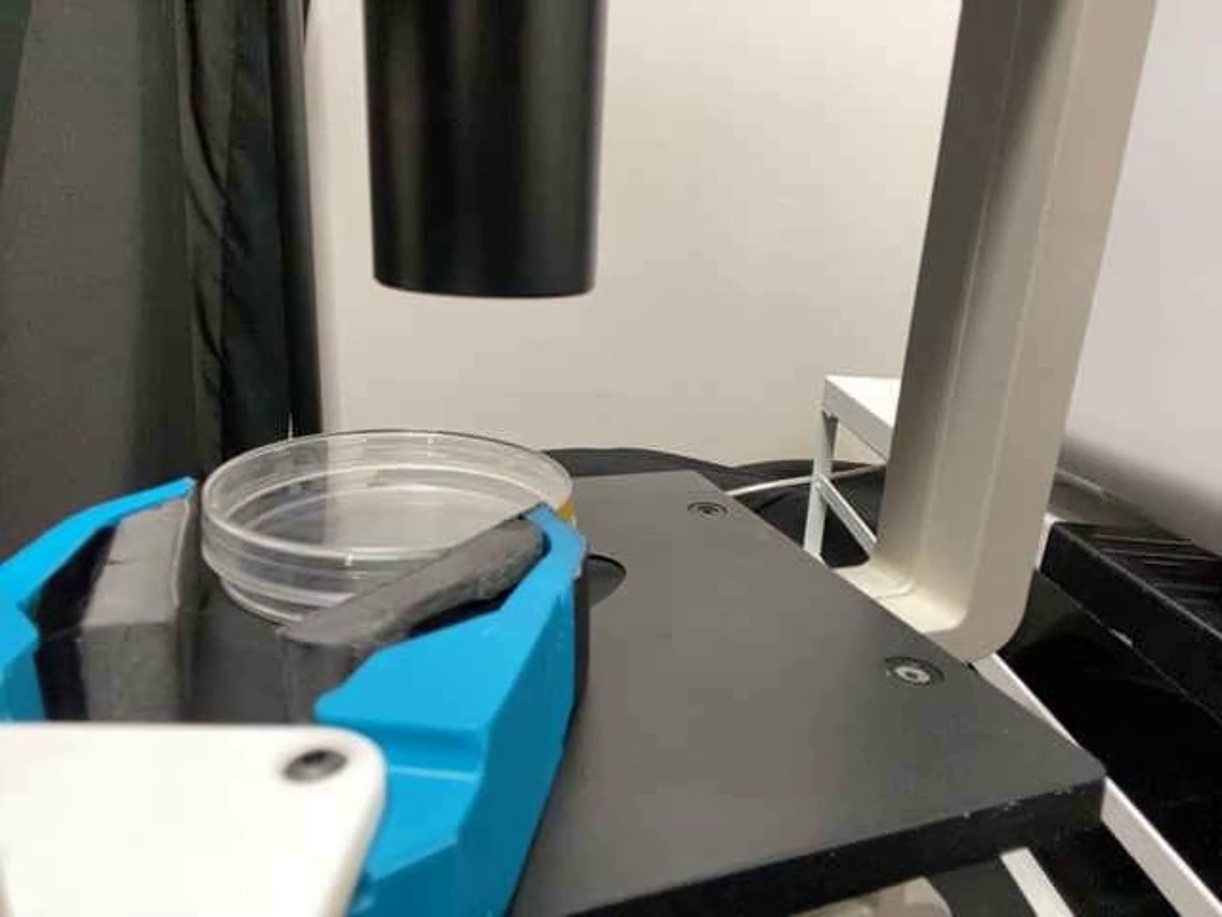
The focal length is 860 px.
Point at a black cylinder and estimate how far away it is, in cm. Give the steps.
Position in the image: (485, 86)
Edge pixels: (371, 148), (596, 148)
Size in pixels = 596 - 371 = 225 px
True size ~ 3.9 cm
Distance = focal length * true size / size in pixels = 860 * 3.9 / 225 = 14.9 cm
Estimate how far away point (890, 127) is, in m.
0.79
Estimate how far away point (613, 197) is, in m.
0.78
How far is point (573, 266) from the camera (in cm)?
15.6
